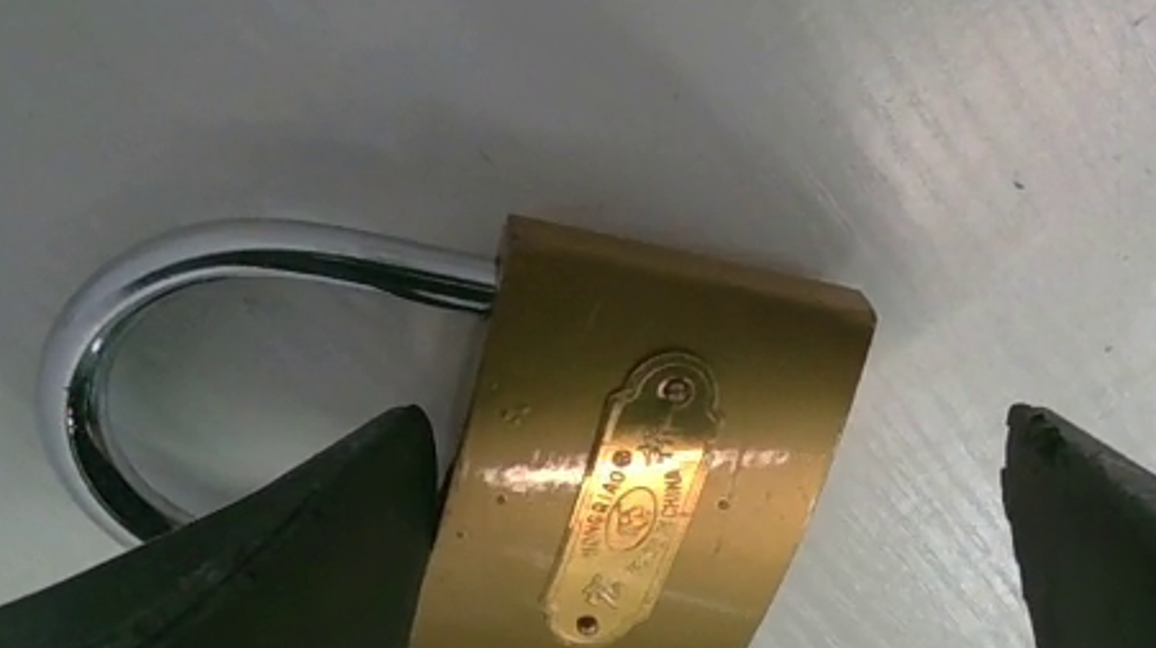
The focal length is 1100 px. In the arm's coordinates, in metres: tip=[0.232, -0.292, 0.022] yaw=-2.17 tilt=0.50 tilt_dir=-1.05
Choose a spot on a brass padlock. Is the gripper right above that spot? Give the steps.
Brass padlock: pixel (667, 372)
Going straight down, the gripper lands at: (719, 431)
Error right in the picture ≈ -0.007 m
Error up in the picture ≈ 0.011 m
Picture right, in the arm's axes = (cos(yaw), sin(yaw)) = (cos(-2.17), sin(-2.17)) = (-0.564, -0.826)
Picture up, in the arm's axes = (-sin(yaw), cos(yaw)) = (0.826, -0.564)
Move = error right × picture right + error up × picture up = -0.007 × (-0.564, -0.826) + 0.011 × (0.826, -0.564) = (0.013, 0.000) m
New position = tip + move = (0.232, -0.292) + (0.013, 0.000) = (0.245, -0.292) m
Distance to move = √(0.013² + 0.000²) = 0.013 m
Lined up (within 0.02 m)? 0.013 < 0.02, so yes
